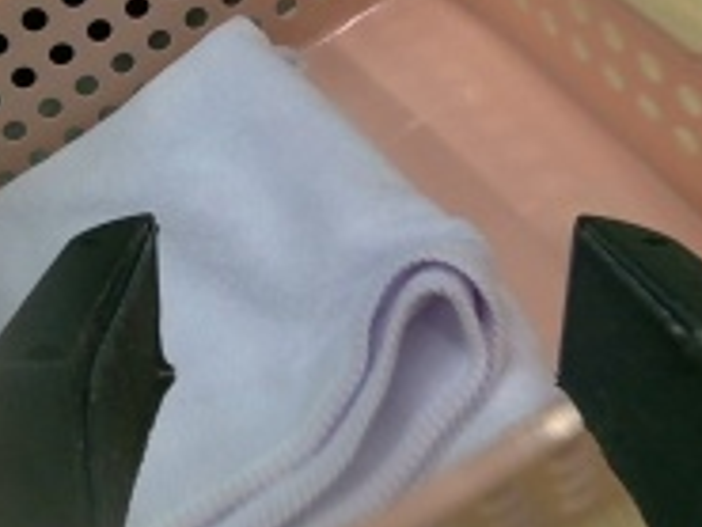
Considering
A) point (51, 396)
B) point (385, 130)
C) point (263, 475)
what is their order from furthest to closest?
point (385, 130), point (263, 475), point (51, 396)

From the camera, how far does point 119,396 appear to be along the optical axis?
0.264 feet

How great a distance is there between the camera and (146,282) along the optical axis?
9.1 centimetres

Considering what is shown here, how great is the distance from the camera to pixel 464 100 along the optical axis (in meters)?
0.272

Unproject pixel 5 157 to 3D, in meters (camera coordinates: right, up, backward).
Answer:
(-0.123, 0.038, -0.283)

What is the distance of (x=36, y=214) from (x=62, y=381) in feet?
0.739

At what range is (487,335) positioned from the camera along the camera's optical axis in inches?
7.70

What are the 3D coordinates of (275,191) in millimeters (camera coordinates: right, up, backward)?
(-22, 21, -238)

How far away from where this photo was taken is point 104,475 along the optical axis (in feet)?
0.250

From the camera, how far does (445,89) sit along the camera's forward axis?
10.92 inches

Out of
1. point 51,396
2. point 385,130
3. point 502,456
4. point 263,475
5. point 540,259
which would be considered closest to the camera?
point 51,396

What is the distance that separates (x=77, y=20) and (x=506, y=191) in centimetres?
14.7

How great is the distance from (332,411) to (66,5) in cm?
15.7

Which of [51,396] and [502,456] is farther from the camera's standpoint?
[502,456]

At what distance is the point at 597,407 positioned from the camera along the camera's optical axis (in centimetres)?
9.6

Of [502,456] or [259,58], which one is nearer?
[502,456]

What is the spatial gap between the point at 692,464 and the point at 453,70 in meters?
0.219

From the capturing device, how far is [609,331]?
0.301ft

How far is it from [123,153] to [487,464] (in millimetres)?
180

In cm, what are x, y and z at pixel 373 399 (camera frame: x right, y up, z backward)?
(0.5, -3.2, -19.5)

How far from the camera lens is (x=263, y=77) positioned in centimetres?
25.6
